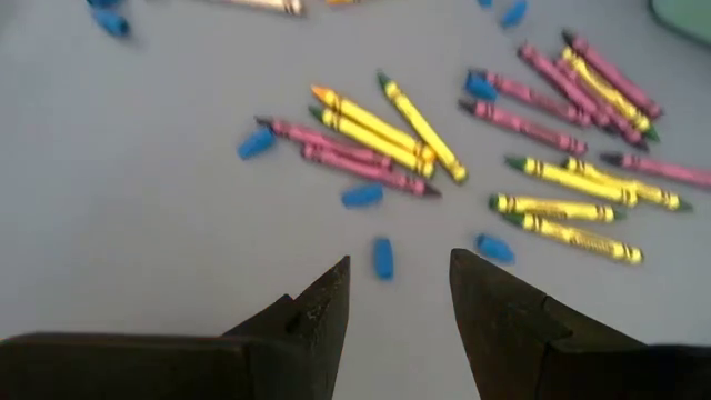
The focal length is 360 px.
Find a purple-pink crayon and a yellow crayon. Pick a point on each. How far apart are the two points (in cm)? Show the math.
Purple-pink crayon: pixel (317, 155), depth ≈ 22.5 cm
Yellow crayon: pixel (331, 99), depth ≈ 23.4 cm
Offset across the image ≈ 3.8 cm
Depth offset = 23.4 - 22.5 = 0.9 cm
Distance = √(offset across the image² + depth offset²) = √(3.8² + 0.9²) = 3.9 cm
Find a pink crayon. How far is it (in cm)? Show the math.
Location: (482, 109)
Opposite edges: (460, 100), (585, 151)
Apparent span = √((585 - 460)² + (151 - 100)²) = 135 px
Actual span ≈ 9.0 cm
Distance = focal length · actual span / apparent span = 360 · 9.0 / 135 = 24.0 cm
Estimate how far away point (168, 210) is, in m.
0.214
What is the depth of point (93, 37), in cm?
23.6
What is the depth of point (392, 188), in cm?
22.9
